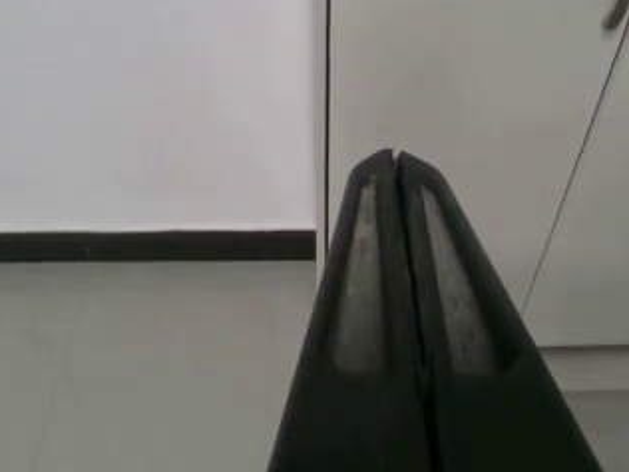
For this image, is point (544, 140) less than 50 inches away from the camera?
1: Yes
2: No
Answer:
1
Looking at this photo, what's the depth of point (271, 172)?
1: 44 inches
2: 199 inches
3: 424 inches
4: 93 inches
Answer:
1
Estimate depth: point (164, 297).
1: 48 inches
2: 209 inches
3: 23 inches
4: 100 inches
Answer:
1
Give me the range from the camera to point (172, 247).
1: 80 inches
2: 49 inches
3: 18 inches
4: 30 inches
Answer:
2
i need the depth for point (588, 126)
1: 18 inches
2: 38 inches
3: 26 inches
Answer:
3
